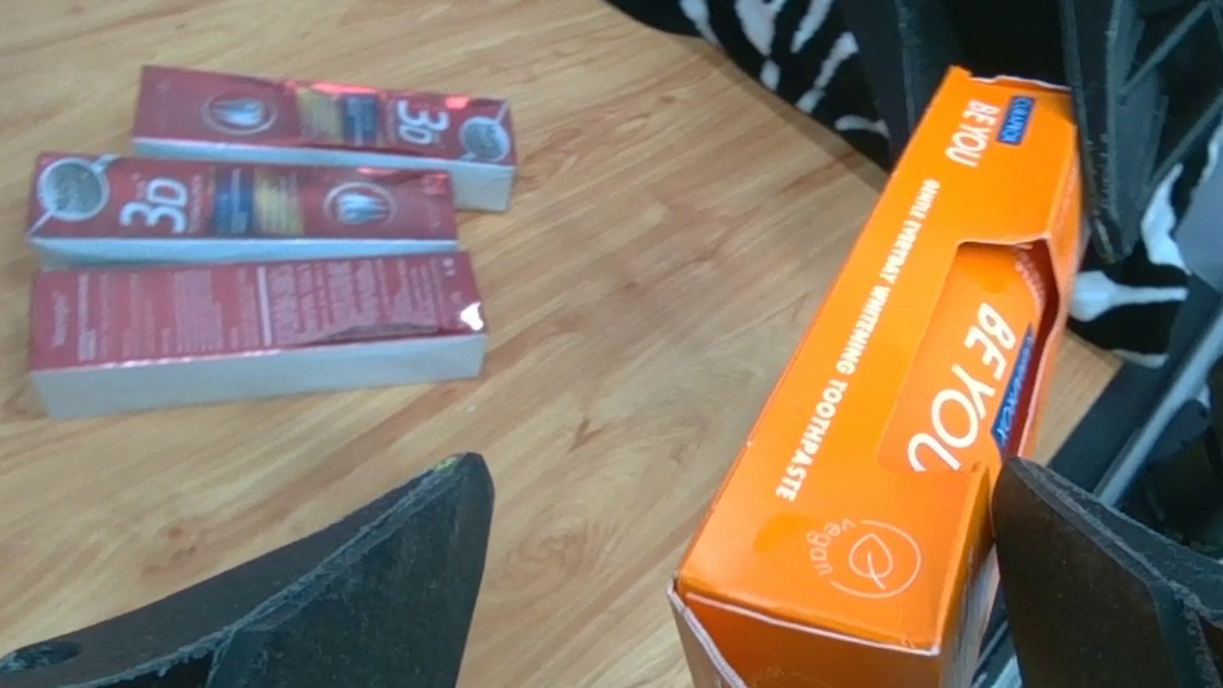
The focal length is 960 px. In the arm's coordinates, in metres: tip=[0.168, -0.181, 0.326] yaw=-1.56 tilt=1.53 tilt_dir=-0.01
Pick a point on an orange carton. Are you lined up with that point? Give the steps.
Orange carton: at (833, 587)
Where the gripper would land if lowered vertically: (741, 484)
Gap right in the picture ≈ 0.006 m
Gap up in the picture ≈ -0.025 m
Picture right, in the arm's axes = (cos(yaw), sin(yaw)) = (cos(-1.56), sin(-1.56)) = (0.011, -1.000)
Picture up, in the arm's axes = (-sin(yaw), cos(yaw)) = (1.000, 0.011)
Move = gap right × picture right + gap up × picture up = 0.006 × (0.011, -1.000) + (-0.025) × (1.000, 0.011) = (-0.025, -0.006) m
Goal = tip + move = (0.168, -0.181) + (-0.025, -0.006) = (0.143, -0.187) m
Length of the move = √((-0.025)² + (-0.006)²) = 0.026 m
Lined up (within 0.02 m)? 0.026 ≥ 0.02, so no
